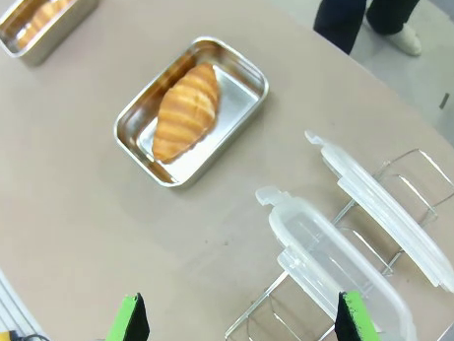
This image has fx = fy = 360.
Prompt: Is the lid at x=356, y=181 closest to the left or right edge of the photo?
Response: right

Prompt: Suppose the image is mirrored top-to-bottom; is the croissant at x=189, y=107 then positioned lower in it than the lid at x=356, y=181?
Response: yes

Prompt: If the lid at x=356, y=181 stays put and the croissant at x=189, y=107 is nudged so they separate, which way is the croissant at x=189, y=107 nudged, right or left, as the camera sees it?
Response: left

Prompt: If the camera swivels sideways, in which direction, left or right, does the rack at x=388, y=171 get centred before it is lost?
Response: right

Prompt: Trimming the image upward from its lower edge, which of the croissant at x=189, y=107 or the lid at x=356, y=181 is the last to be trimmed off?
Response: the croissant

